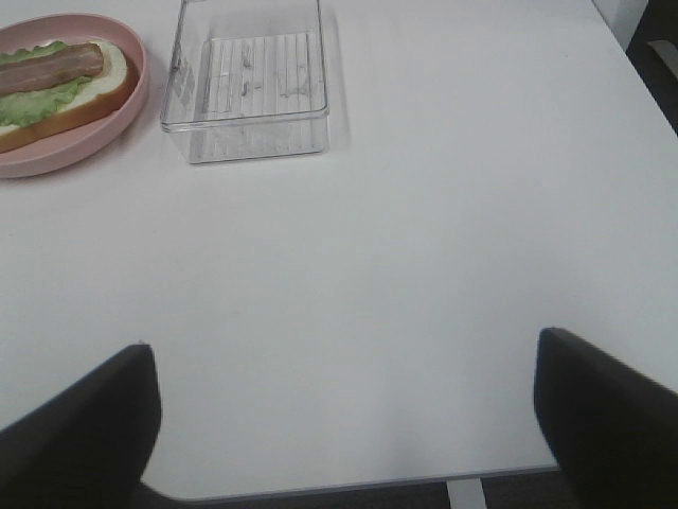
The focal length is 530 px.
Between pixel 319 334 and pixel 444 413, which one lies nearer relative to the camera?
pixel 444 413

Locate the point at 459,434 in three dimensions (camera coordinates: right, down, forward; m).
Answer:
(0.070, 0.116, 0.314)

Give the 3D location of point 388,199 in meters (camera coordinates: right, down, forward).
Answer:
(0.038, -0.028, 0.414)

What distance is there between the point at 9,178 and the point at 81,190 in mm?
67

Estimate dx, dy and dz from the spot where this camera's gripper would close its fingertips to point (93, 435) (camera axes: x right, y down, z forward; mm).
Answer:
(-42, 2, -30)

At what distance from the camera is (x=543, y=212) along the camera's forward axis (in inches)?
15.67

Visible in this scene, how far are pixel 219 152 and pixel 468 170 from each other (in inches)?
8.03

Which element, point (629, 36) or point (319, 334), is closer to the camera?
point (319, 334)

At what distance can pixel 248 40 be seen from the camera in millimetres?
543

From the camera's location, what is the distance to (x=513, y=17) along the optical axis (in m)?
0.533

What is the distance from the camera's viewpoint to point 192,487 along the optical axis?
307 mm

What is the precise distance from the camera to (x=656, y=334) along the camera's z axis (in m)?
0.340

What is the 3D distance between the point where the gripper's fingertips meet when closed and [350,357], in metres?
0.228

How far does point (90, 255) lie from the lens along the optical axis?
403 millimetres

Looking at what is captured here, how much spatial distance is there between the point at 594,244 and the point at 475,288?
0.310ft

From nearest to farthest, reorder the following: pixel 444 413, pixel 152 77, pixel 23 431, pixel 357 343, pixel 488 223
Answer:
pixel 23 431 → pixel 444 413 → pixel 357 343 → pixel 488 223 → pixel 152 77

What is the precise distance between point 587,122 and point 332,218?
0.760 feet

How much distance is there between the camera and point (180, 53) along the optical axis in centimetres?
46.6

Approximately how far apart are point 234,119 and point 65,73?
0.624ft

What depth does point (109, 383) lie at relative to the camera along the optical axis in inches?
3.83

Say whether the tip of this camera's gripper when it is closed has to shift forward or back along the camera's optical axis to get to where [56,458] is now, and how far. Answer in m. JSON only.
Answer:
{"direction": "back", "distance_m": 0.041}

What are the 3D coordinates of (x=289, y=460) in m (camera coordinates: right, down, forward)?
(-0.029, 0.131, 0.312)

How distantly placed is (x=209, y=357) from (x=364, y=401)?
0.106 m

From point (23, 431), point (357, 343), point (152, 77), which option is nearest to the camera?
point (23, 431)

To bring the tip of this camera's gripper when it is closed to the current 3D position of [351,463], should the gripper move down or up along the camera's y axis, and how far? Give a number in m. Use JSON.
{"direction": "down", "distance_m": 0.100}

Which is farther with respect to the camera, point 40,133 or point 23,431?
point 40,133

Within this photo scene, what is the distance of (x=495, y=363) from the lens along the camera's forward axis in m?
0.336
